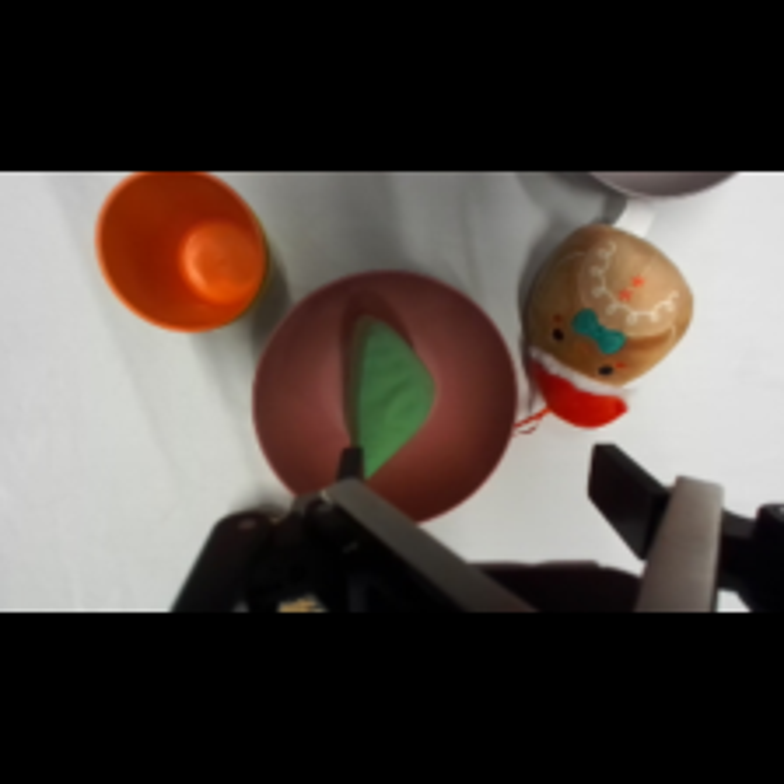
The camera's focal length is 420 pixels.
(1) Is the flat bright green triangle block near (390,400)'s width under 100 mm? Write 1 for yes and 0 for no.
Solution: 1
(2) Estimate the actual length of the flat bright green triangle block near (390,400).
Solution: 9.7 cm
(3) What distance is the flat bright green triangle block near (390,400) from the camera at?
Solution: 31.2 cm
